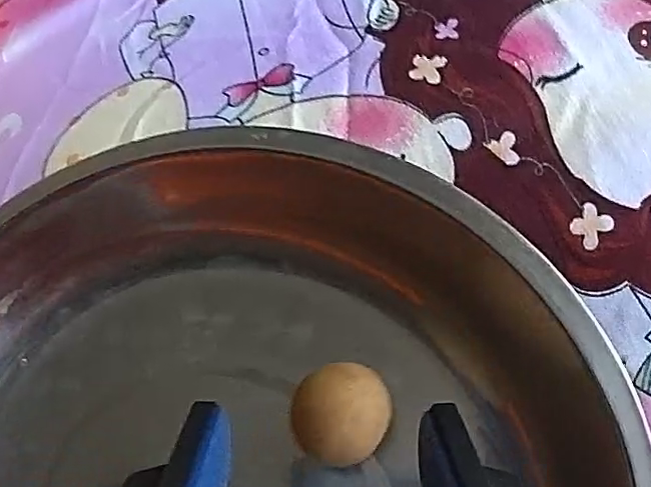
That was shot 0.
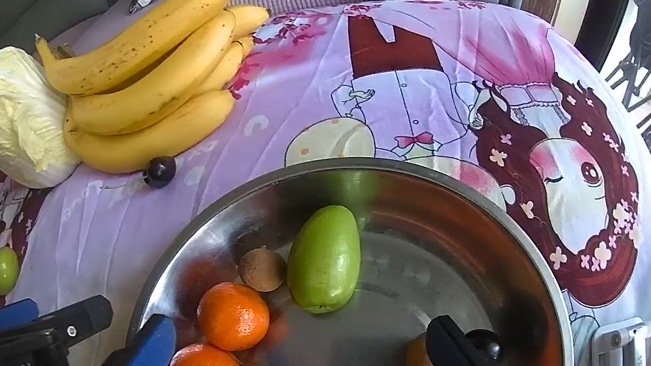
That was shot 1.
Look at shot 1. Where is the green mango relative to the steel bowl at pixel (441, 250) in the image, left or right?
Left
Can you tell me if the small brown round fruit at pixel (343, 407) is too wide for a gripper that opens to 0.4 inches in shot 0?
Yes
